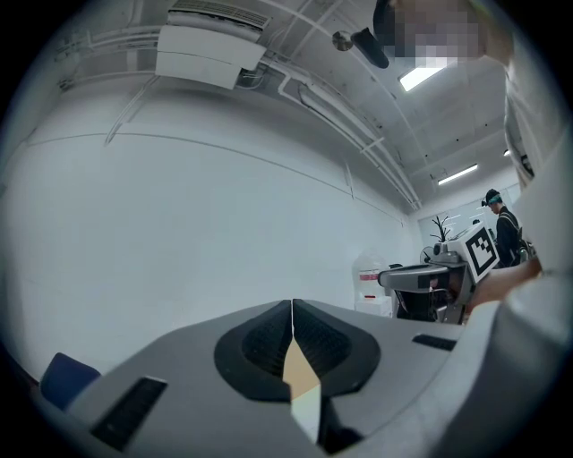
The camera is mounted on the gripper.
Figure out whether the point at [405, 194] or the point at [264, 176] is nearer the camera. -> the point at [264, 176]
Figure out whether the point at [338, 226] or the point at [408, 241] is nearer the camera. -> the point at [338, 226]
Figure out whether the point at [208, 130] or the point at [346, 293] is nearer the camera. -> the point at [208, 130]
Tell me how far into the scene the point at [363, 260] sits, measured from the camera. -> 1.25 meters
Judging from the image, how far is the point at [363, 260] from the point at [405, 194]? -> 2.92 meters
